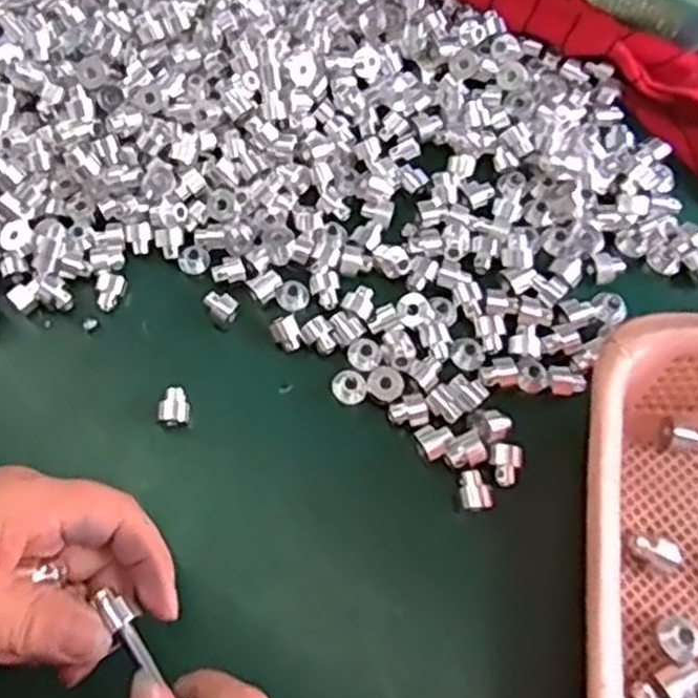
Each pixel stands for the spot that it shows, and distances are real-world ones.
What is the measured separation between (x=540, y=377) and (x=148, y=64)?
0.884 ft

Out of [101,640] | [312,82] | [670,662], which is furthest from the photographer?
[312,82]

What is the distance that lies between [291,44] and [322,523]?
26.6 cm

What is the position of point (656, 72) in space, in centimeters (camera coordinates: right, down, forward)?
(18.1, -16.5, 47.5)

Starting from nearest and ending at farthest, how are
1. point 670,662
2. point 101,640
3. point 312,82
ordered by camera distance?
1. point 101,640
2. point 670,662
3. point 312,82

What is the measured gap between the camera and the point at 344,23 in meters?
0.465

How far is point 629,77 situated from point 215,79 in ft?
0.798

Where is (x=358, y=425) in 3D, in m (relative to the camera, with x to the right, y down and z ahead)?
(0.003, 0.035, 0.409)

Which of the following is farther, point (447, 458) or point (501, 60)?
point (501, 60)

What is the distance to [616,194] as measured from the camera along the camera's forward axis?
45.3 cm

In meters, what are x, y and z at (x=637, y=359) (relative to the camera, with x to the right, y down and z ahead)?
(0.120, 0.001, 0.362)

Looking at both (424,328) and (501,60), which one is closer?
(424,328)

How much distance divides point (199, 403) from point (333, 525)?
8.6 centimetres

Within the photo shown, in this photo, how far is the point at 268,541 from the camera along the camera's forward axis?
0.396 m

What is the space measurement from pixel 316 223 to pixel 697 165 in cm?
22.2

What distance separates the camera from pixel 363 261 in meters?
0.429

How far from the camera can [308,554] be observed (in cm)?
39.4

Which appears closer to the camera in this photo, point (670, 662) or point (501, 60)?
point (670, 662)

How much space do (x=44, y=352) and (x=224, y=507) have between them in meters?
0.121

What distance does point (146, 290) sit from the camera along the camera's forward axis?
42.0cm

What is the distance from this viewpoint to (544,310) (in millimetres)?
429

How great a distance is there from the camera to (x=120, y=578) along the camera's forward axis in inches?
12.94

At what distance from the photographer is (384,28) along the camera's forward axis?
467mm
